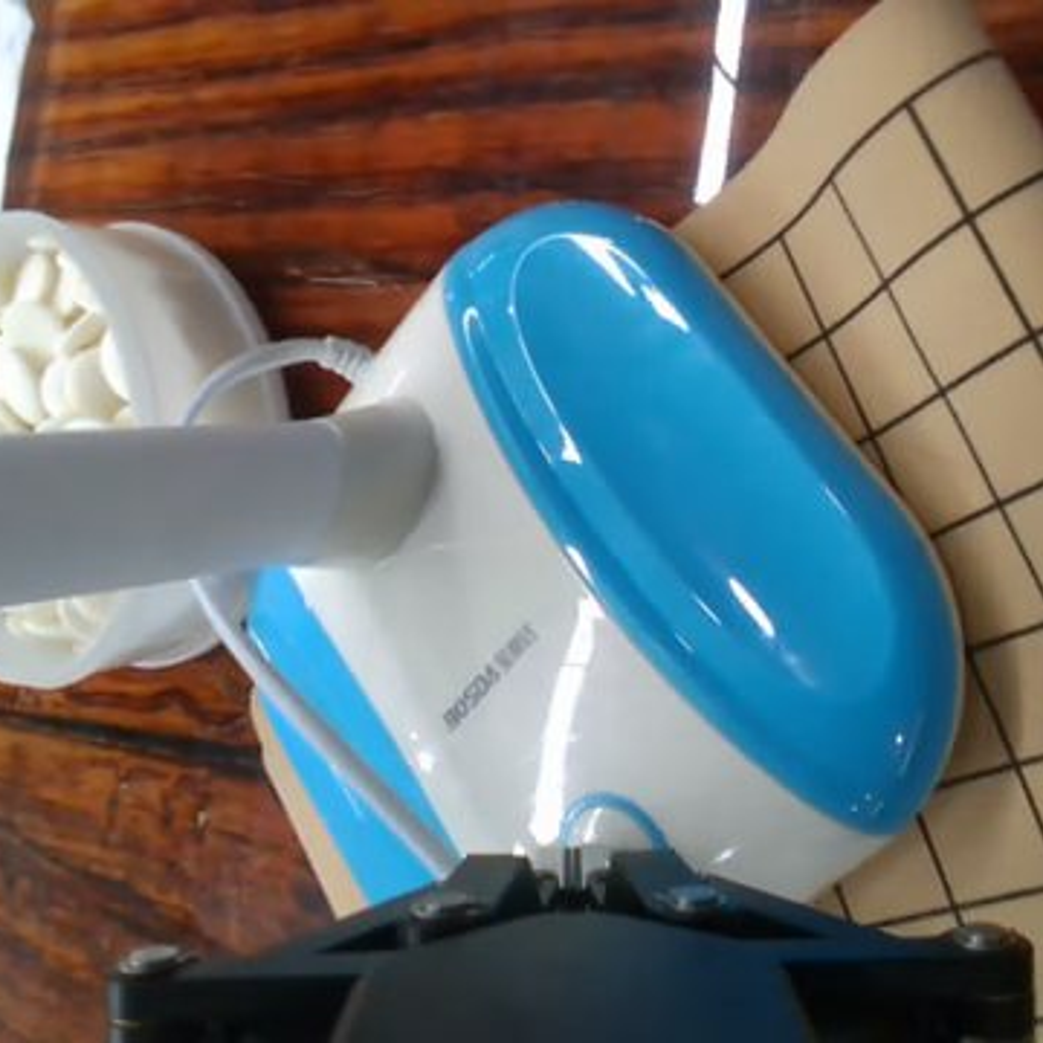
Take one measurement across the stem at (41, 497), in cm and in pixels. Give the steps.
Physical size ≈ 2.9 cm
Opposite edges: (36, 435), (51, 597)
Apparent size = sqrt((51 - 36)^2 + (597 - 435)^2) = 163 px
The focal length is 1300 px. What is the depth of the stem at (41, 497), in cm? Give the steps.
Depth = focal length * physical size / apparent size = 1300 * 2.9 / 163 = 23.1 cm
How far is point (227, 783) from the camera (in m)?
0.40
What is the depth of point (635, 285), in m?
0.27
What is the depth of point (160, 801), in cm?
41.9
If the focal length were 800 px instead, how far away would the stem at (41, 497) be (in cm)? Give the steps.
Depth = focal length * physical size / apparent size = 800 * 2.9 / 163 = 14.2 cm
